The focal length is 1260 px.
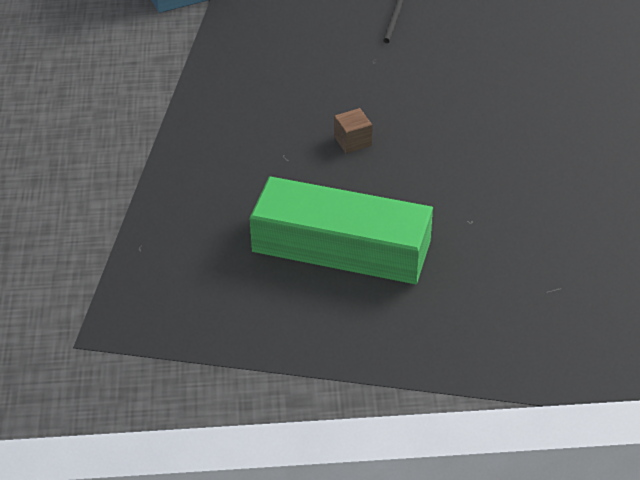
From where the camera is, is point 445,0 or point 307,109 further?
point 445,0

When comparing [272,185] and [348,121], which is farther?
[348,121]

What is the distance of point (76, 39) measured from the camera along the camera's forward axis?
1012 mm

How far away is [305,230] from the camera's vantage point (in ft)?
2.66

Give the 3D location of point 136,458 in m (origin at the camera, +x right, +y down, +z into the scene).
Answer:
(-0.070, 0.083, 0.478)

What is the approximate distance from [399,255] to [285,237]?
7.6cm

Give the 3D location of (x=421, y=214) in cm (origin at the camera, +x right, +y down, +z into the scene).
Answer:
(6.5, -1.6, 81.5)

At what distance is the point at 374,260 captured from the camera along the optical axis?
2.661ft

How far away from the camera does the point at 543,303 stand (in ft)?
2.64

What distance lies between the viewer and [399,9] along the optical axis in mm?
1027

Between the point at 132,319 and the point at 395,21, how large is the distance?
36.0cm

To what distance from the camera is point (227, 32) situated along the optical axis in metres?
1.01

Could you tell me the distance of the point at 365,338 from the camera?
2.579ft

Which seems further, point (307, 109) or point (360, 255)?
point (307, 109)

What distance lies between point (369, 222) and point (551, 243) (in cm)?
12.8

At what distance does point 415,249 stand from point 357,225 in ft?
0.14

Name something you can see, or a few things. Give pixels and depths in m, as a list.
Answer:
- cube (353, 130): 0.896 m

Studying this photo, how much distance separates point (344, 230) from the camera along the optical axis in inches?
31.70
